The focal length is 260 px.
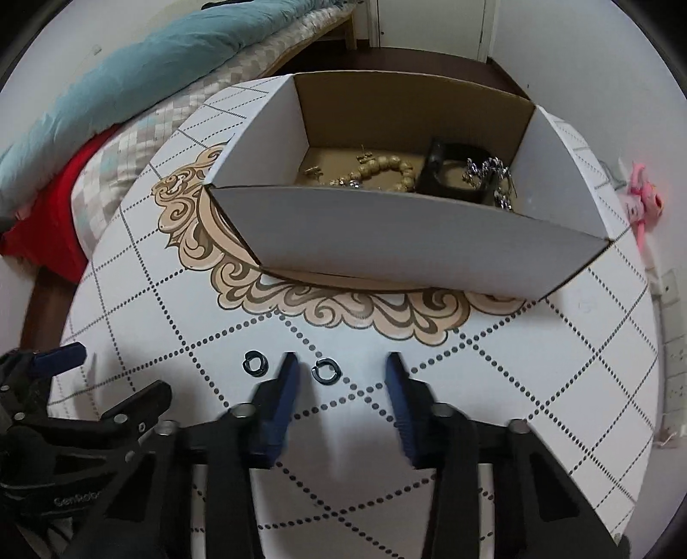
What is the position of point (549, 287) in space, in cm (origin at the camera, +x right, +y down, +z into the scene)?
(11.0, -0.2, 10.8)

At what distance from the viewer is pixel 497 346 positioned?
0.124 meters

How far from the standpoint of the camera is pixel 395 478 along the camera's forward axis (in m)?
0.104

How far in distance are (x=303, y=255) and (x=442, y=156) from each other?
0.100m

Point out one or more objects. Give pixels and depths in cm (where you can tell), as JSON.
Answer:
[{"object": "pink toy", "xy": [644, 197]}, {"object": "beige bead bracelet", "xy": [386, 165]}, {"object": "open white cardboard box", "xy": [412, 240], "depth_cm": 10.3}, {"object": "black bangle", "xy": [455, 171]}]

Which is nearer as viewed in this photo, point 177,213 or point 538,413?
point 538,413

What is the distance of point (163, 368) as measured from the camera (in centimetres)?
13.5

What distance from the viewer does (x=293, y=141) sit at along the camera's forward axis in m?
0.158

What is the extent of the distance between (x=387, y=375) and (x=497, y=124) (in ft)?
0.589

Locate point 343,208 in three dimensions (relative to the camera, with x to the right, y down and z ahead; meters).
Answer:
(0.001, -0.031, 0.093)

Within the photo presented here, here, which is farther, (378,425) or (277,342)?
(277,342)

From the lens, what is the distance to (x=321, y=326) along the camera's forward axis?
13.8cm

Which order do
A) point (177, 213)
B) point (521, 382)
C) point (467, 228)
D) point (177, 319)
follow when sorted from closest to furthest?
point (467, 228), point (521, 382), point (177, 319), point (177, 213)

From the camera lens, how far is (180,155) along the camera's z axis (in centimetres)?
22.4

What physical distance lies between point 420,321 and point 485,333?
0.038m

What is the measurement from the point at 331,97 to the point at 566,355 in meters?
0.228

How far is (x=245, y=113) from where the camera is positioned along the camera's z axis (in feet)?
0.786

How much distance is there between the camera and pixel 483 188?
150mm
